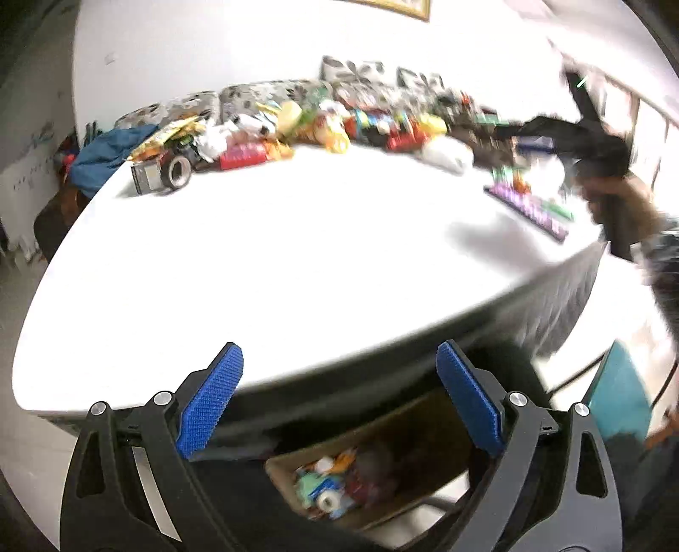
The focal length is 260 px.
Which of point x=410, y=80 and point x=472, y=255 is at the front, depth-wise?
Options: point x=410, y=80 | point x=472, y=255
point x=472, y=255
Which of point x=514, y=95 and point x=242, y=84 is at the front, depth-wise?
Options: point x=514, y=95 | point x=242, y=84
point x=242, y=84
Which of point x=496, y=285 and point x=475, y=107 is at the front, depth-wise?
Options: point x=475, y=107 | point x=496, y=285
point x=496, y=285
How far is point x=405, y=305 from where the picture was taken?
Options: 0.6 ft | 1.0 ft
0.6 ft
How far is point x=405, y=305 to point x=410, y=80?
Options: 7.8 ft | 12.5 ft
7.8 ft
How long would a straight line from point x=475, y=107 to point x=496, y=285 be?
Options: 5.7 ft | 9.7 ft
9.7 ft
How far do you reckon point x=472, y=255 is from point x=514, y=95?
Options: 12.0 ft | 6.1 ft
12.0 ft
